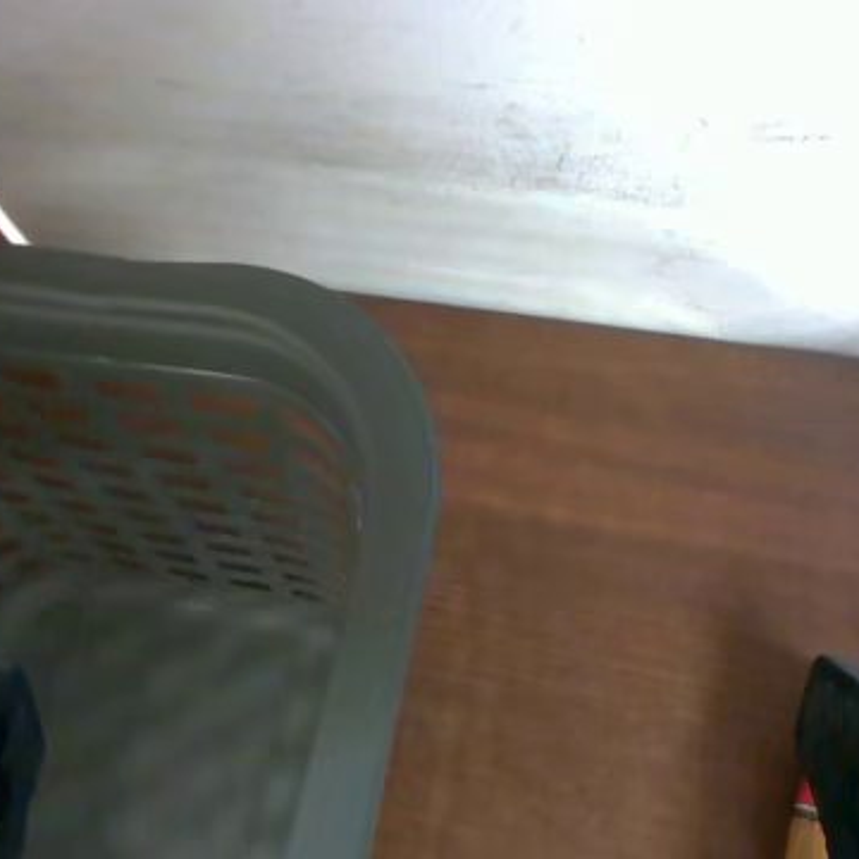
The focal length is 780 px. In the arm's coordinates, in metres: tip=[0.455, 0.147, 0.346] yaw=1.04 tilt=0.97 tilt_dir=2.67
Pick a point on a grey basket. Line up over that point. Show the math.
Grey basket: pixel (65, 464)
Going straight down, the gripper lands at: (476, 827)
Gap right in the picture ≈ -0.166 m
Gap up in the picture ≈ 0.129 m
Picture right, in the arm's axes = (cos(yaw), sin(yaw)) = (cos(1.04), sin(1.04)) = (0.506, 0.862)
Picture up, in the arm's axes = (-sin(yaw), cos(yaw)) = (-0.862, 0.506)
Move = gap right · picture right + gap up · picture up = -0.166 · (0.506, 0.862) + 0.129 · (-0.862, 0.506) = (-0.195, -0.078) m
Target = tip + move = (0.455, 0.147) + (-0.195, -0.078) = (0.260, 0.069) m
Distance to move = √((-0.195)² + (-0.078)²) = 0.210 m
Already lined up (within 0.02 m)? 0.210 ≥ 0.02, so no
